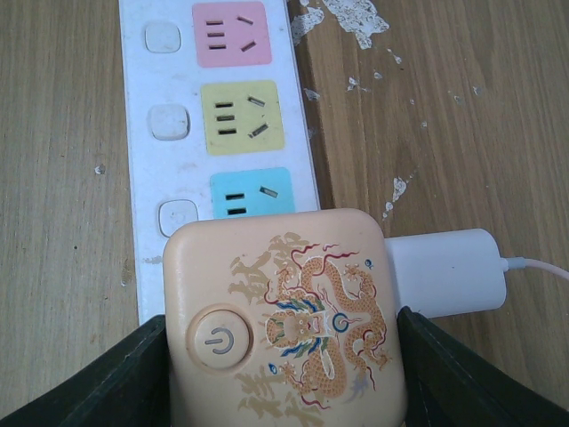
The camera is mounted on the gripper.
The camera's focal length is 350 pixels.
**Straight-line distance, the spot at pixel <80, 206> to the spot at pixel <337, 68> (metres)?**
0.154

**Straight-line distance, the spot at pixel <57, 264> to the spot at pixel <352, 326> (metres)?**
0.143

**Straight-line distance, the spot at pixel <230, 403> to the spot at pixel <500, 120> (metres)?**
0.215

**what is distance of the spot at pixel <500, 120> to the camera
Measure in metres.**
0.206

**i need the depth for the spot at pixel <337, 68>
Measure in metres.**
0.198

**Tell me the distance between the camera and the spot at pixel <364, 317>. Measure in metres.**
0.083

